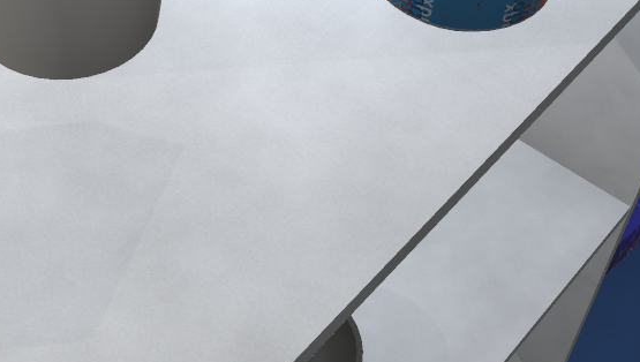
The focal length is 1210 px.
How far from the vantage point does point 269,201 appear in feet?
1.164

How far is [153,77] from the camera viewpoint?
0.382 metres

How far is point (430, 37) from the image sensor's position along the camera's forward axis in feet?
1.320

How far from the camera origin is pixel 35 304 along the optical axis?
0.327m

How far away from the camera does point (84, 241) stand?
1.120 feet

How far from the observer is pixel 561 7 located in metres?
0.416

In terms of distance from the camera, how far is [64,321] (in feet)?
1.065
